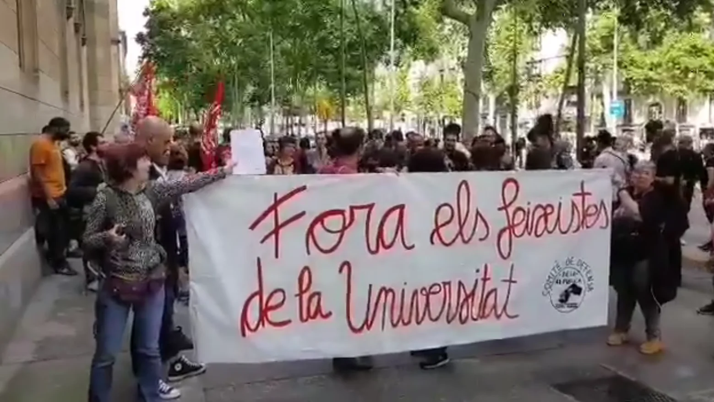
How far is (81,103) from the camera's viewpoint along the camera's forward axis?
20875 millimetres

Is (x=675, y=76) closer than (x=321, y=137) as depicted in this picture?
No

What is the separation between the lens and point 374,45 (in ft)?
93.3

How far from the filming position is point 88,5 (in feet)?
84.7

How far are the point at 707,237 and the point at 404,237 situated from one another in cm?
916

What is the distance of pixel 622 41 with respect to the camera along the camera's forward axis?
44188mm

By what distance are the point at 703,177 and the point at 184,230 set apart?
838cm

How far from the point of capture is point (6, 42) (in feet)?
27.5

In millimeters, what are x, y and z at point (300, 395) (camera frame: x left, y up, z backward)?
(358, -1234, -5469)

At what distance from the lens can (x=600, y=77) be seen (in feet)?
168

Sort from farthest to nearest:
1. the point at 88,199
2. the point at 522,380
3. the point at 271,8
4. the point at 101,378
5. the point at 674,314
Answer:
the point at 271,8 > the point at 88,199 > the point at 674,314 > the point at 522,380 > the point at 101,378

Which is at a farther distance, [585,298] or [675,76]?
[675,76]

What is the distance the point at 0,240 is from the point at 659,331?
544 cm

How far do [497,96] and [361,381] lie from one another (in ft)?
143

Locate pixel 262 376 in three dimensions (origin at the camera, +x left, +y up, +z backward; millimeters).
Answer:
(642, -1190, -5855)

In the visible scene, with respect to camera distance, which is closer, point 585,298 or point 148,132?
point 148,132

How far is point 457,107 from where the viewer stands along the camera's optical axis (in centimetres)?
5547

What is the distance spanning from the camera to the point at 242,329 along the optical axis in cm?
491

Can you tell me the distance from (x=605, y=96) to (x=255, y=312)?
5341 centimetres

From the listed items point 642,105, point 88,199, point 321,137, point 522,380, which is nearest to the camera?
point 522,380

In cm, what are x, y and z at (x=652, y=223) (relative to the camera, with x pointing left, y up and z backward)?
(-216, -16, -627)

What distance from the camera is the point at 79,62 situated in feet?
69.9

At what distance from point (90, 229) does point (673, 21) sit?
16.8 meters
